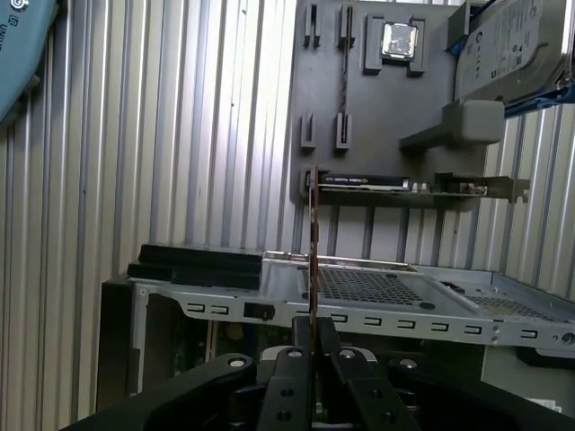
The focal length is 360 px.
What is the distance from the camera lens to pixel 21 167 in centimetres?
38.2

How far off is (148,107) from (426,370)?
0.371 metres

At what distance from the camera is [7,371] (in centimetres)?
40.2

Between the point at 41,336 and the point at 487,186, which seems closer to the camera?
the point at 487,186

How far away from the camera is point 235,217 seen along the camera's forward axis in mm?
389

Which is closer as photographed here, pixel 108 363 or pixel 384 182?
pixel 108 363

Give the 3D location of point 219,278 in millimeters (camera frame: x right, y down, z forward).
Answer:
(-46, 41, 241)

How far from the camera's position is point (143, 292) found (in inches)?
8.97

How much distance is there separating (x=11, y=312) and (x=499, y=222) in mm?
558

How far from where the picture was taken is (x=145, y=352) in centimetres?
23.6

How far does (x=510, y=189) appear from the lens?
0.273 meters

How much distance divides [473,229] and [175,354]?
0.359 meters

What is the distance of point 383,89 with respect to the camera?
0.374 meters

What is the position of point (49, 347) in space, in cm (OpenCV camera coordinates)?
(-27.1, 14.7, 39.9)

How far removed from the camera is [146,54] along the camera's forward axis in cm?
37.3

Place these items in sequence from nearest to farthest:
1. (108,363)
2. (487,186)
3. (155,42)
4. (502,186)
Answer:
(108,363)
(502,186)
(487,186)
(155,42)

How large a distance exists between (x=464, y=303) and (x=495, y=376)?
0.174 ft

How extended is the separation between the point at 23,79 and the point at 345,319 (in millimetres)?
368

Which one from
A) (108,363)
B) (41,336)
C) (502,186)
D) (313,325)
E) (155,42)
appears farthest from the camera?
(41,336)

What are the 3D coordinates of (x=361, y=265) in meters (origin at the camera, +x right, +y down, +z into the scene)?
(0.077, 0.048, 0.372)

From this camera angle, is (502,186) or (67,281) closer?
(502,186)

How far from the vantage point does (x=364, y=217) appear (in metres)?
0.392

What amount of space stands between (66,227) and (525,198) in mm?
444
